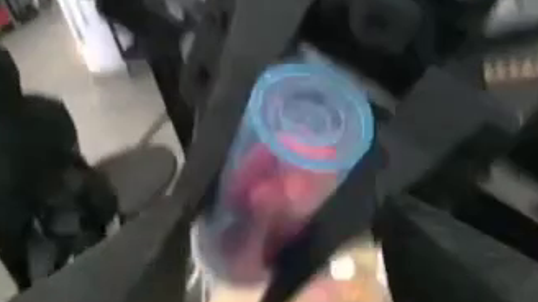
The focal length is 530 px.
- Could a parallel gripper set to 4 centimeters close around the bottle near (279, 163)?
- Yes
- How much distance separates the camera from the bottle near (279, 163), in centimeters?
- It's roughly 8.7 centimeters from the lens.
